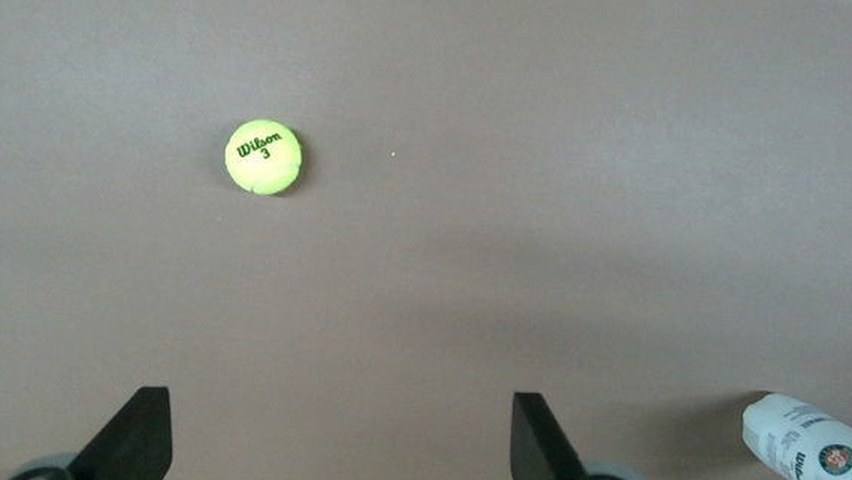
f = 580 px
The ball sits 373 mm from the gripper's fingertips.
